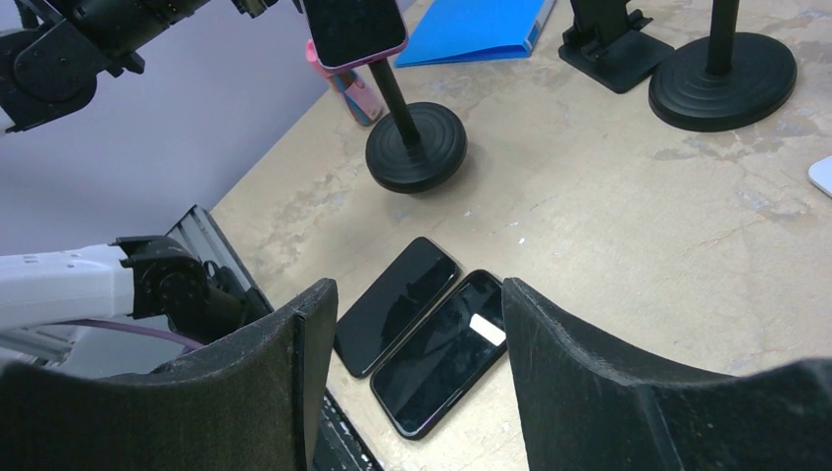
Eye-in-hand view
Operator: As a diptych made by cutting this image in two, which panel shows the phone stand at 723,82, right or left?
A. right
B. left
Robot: A
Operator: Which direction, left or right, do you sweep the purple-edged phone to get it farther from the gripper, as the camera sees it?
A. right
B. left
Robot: B
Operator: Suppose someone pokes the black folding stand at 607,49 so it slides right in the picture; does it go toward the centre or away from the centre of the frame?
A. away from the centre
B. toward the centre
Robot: A
